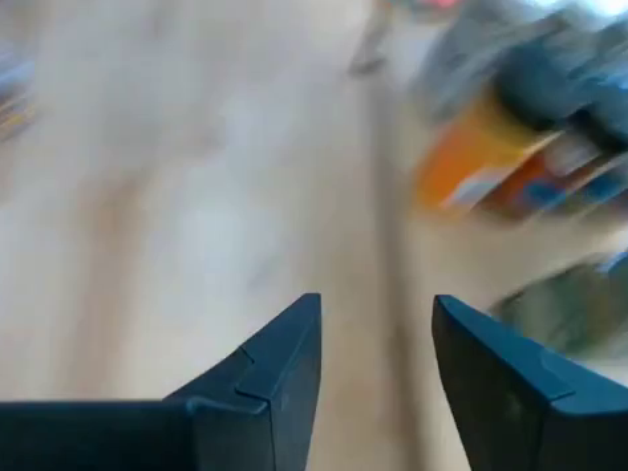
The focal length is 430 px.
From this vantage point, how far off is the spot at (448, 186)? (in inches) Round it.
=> Estimated at 10 inches.
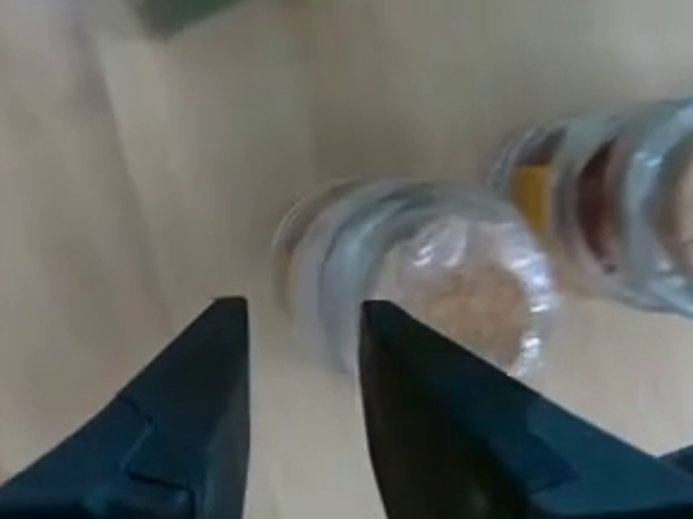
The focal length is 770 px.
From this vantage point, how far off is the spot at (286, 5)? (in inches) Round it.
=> Estimated at 7 inches.
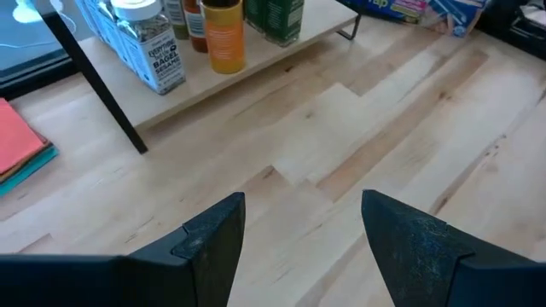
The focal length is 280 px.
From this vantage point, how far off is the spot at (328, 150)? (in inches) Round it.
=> Estimated at 14 inches.
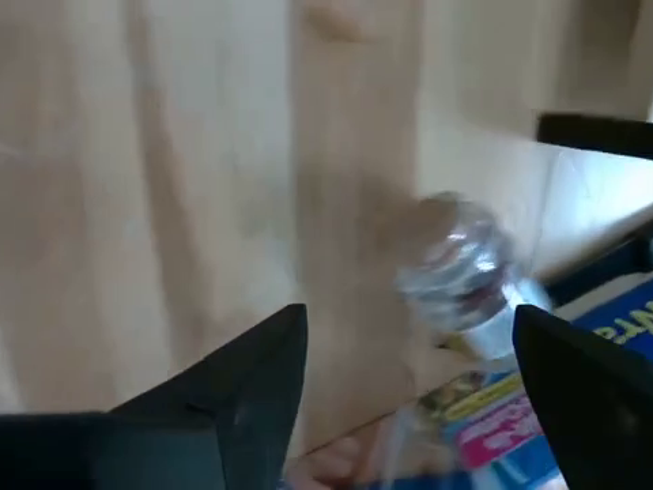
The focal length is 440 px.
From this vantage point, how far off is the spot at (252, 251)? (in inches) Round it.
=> Estimated at 6 inches.
